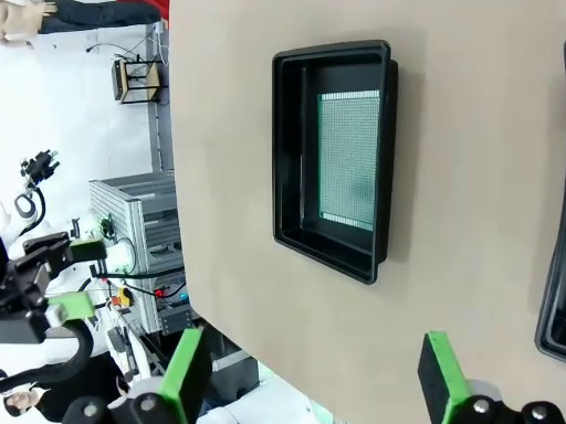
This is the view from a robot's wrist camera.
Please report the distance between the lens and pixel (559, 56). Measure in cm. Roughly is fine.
19 cm
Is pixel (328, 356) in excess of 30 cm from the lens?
yes
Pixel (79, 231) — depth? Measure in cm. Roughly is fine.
216 cm
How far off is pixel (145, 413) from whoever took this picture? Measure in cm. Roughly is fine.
9 cm
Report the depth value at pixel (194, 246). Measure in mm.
658 mm
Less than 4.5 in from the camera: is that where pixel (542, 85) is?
no
